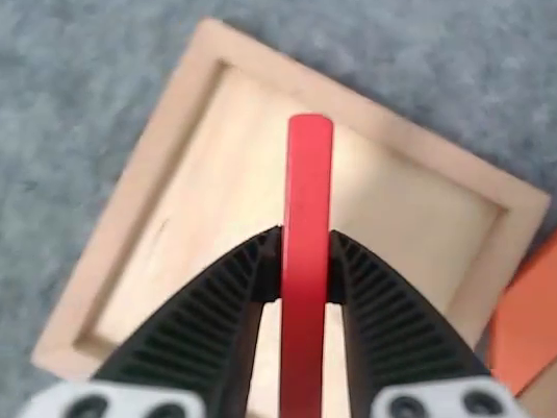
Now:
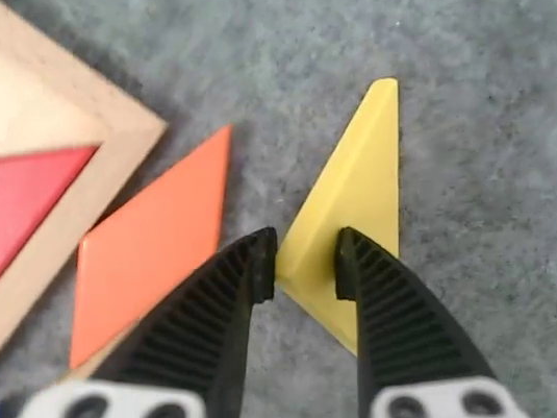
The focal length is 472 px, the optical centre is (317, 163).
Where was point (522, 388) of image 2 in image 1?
out of view
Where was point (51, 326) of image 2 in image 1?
hidden
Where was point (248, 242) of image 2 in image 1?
on the gripper
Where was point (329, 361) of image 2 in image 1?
out of view
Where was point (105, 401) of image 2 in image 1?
on the gripper
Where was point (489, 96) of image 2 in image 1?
out of view
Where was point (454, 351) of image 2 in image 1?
on the gripper
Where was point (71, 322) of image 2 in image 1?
hidden
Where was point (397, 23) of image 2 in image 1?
out of view
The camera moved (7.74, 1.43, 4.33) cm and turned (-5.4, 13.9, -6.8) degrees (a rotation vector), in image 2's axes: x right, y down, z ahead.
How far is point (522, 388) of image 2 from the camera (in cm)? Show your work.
In image 1: out of view, so can't triangulate
Estimated depth ~ 17.0 cm
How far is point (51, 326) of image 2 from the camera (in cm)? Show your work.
In image 1: hidden, so can't triangulate
Estimated depth ~ 13.5 cm
